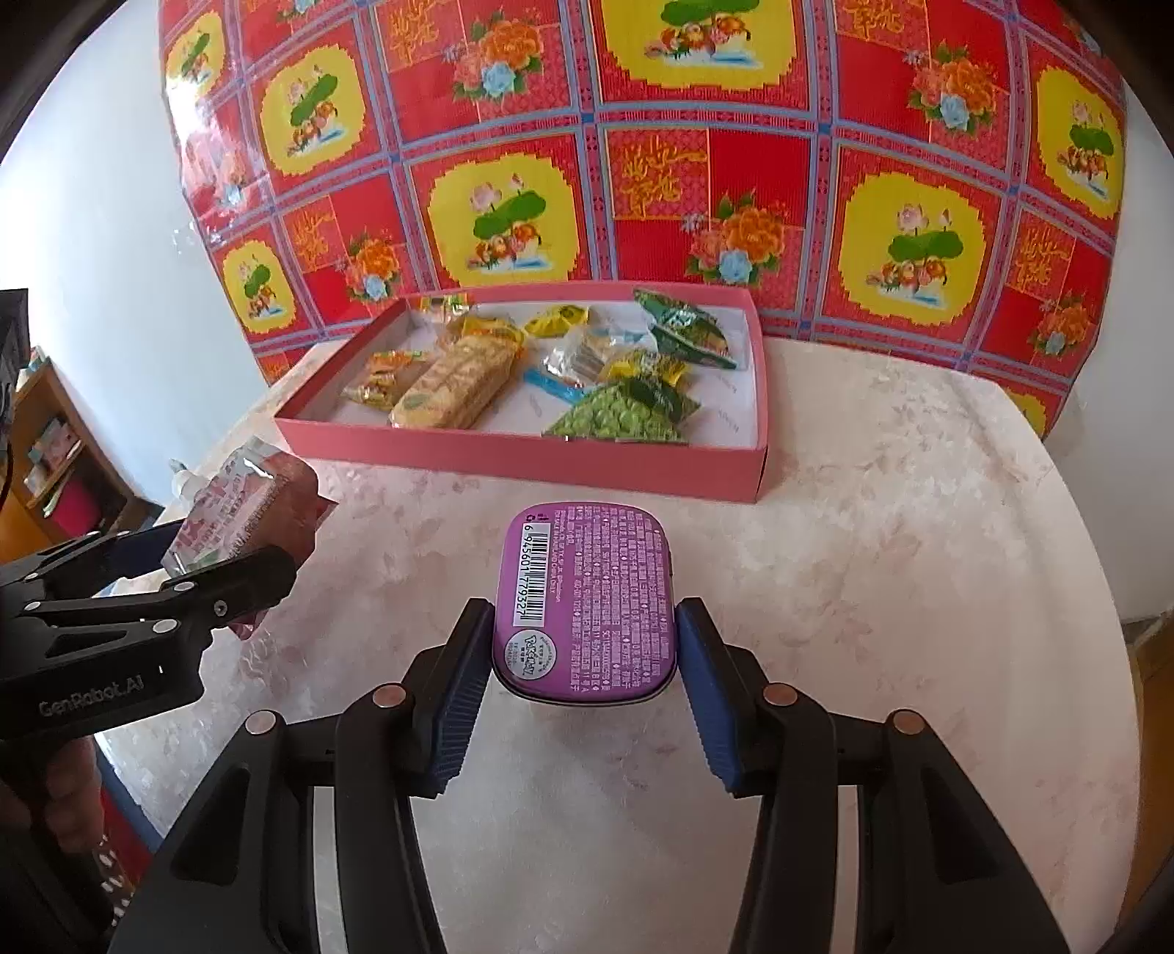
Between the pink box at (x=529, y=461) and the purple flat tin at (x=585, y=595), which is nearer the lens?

The purple flat tin

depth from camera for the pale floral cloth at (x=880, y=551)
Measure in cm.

~16.3 centimetres

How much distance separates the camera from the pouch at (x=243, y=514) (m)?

~0.128 metres

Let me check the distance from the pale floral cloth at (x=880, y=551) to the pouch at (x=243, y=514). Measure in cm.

~25.4 centimetres

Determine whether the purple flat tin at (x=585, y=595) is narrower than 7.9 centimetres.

Yep

